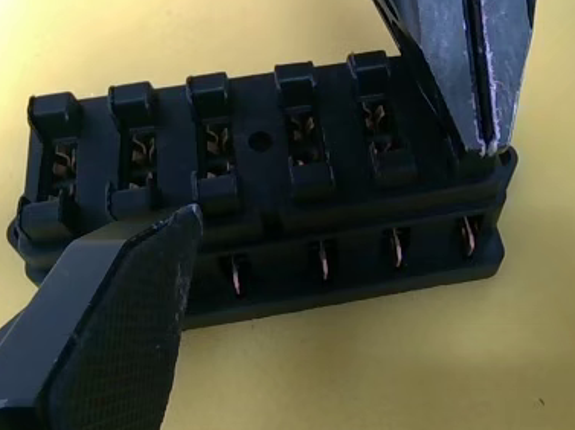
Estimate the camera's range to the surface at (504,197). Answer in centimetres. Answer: 10.6 cm
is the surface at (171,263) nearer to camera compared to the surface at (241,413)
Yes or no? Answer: yes
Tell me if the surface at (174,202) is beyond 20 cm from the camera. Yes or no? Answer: no
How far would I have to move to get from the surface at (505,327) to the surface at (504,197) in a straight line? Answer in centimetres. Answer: 2.6 cm
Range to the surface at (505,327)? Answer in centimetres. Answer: 11.3 cm
